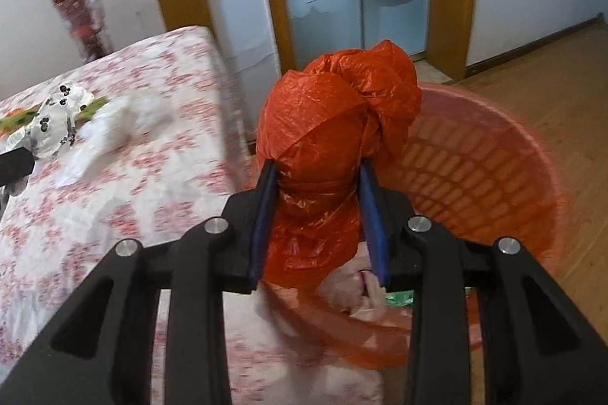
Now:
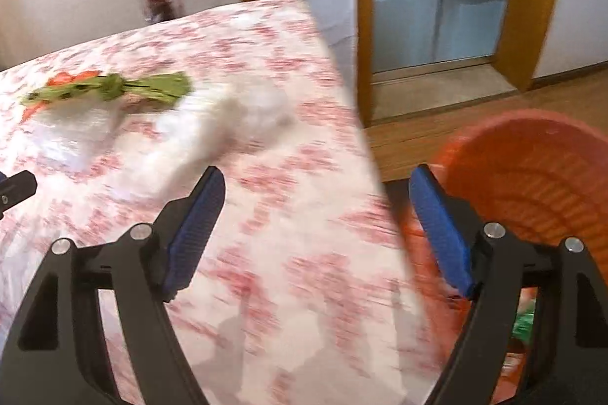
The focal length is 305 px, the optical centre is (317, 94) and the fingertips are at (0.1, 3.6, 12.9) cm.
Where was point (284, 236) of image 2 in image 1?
[156, 194]
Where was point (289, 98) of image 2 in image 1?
[174, 103]
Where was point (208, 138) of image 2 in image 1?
[112, 135]
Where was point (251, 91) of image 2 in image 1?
[142, 99]
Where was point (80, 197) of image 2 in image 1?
[35, 193]
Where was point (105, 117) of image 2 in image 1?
[51, 135]
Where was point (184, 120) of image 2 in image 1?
[96, 125]
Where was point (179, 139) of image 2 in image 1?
[93, 138]
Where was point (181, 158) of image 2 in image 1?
[94, 151]
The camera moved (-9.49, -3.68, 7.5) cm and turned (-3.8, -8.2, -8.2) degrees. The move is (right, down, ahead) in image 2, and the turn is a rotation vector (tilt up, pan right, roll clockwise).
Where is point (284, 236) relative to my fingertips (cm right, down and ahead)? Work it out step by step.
Same point in image 1: (156, 194)
Lens distortion: large, but it has little effect on this depth
Without the rotation = (156, 194) rotated by (3.8, 8.2, 8.2) degrees = (200, 148)
Shift in y = 148 - 236 = -88 px
Pixels from centre = 148 - 94 = 54 px
Depth = (focal length * move down - pixels from centre * move ahead) / shift = (305 * (-3.68) - 54 * 7.5) / (-88) = (-1122.4 - 405) / (-88) = -1527.4 / (-88) = 17.4 cm
Right of the camera: about -2.0 cm
Down from the camera: about 8.9 cm
Offset = (right, down, depth) - fingertips = (-2.0, 8.9, 17.4) - (0.1, 3.6, 12.9) = (-2.1, 5.3, 4.5) cm
Would the fingertips close on that exact spot? no
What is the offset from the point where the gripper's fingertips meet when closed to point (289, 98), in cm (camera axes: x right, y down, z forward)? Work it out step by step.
Same point in image 1: (174, 103)
Lens distortion: too large to triangulate
Depth: about 28.5 cm
Right of the camera = (x - centre x) * depth / focal length = (289 - 317) * 28.5 / 305 = -2.6 cm
Down from the camera = (y - centre y) * depth / focal length = (98 - 94) * 28.5 / 305 = 0.4 cm
Offset = (right, down, depth) - fingertips = (-2.6, 0.4, 28.5) - (0.1, 3.6, 12.9) = (-2.7, -3.2, 15.6) cm
Would the fingertips close on that exact spot? no
